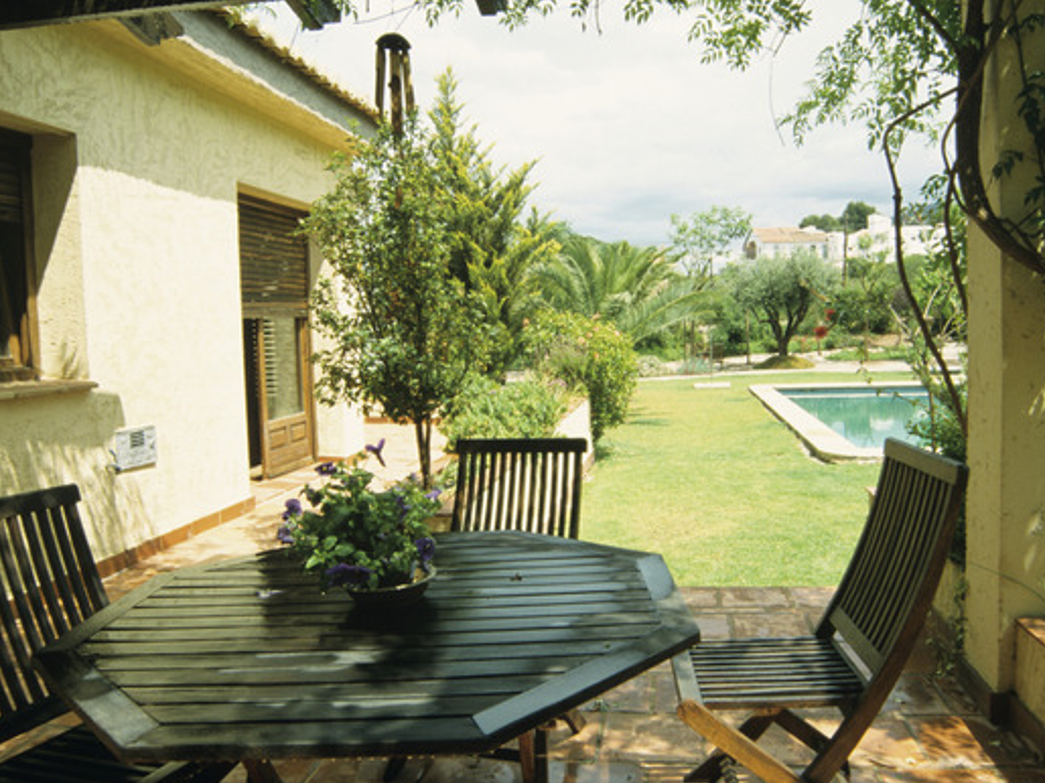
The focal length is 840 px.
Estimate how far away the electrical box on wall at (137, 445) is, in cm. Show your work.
Edges: (134, 426), (134, 470)
Real size ≈ 28.5 cm
Size in the image = 470 − 426 = 44 px
Distance = focal length × real size ÷ size in the image = 840 × 28.5 ÷ 44 = 544.1 cm
